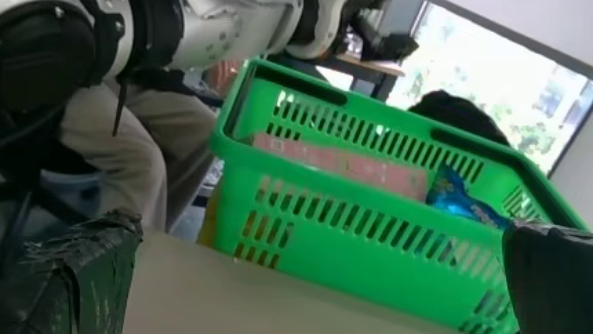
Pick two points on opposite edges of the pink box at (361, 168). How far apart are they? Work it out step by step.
Physical span ≈ 22.4 cm
Endpoints: (255, 138), (427, 187)
Span in the image = √((427 − 255)² + (187 − 138)²) = 179 px
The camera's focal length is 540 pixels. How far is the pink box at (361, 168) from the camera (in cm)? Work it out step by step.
Depth = focal length × physical span / span in the image = 540 × 22.4 / 179 = 67.6 cm
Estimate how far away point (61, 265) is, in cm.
7.3
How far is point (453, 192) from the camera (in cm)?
62.4
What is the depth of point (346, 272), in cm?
47.2
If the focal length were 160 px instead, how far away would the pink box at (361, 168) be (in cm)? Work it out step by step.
Depth = focal length × physical span / span in the image = 160 × 22.4 / 179 = 20.0 cm
